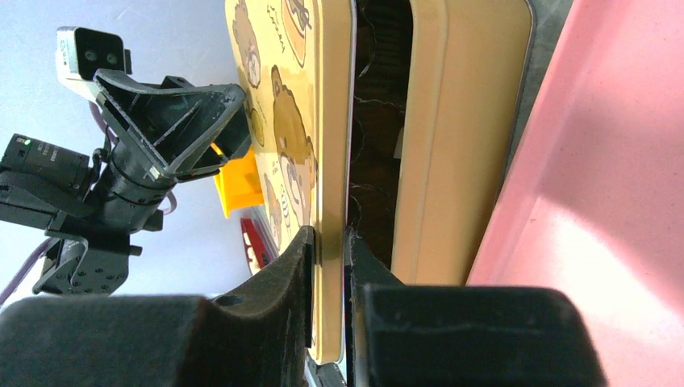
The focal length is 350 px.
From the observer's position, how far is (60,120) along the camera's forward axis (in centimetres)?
53.4

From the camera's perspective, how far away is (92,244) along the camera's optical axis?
32.2cm

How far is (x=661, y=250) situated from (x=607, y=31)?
0.238 ft

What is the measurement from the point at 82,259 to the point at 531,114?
38.2 cm

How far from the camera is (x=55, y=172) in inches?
11.33

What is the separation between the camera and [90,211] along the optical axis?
311 millimetres

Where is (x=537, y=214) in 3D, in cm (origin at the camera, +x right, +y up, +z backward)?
(8.0, -0.9, -14.8)

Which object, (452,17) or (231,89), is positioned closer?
(452,17)

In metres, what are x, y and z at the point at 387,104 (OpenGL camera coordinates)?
(0.016, 0.035, -0.141)

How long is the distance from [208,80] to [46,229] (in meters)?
0.37

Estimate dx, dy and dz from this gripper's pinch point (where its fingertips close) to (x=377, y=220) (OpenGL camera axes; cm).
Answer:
(1.9, 0.5, -1.4)

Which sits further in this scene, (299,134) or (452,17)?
(299,134)

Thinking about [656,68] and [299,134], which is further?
[299,134]

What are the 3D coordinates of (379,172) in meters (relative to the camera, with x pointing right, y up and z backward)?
(0.014, 0.008, -0.153)

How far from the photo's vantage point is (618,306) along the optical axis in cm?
12.5

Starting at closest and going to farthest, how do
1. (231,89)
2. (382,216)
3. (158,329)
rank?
(158,329)
(382,216)
(231,89)

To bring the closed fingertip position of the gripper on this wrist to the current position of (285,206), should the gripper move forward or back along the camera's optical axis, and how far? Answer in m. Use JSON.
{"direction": "forward", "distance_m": 0.068}

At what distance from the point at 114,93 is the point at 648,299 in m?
0.34

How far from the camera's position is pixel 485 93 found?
13.9 centimetres

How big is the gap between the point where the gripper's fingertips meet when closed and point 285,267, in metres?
0.05

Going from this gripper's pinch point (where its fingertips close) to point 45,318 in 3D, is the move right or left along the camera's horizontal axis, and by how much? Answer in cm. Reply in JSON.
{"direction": "left", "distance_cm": 2.2}

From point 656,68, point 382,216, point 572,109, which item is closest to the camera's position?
point 656,68

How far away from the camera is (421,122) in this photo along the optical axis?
0.13 meters

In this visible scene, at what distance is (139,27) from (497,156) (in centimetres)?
57.4

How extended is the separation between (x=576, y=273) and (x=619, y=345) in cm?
2.8

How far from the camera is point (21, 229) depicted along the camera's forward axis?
0.59 metres

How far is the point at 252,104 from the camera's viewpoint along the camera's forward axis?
24.7cm
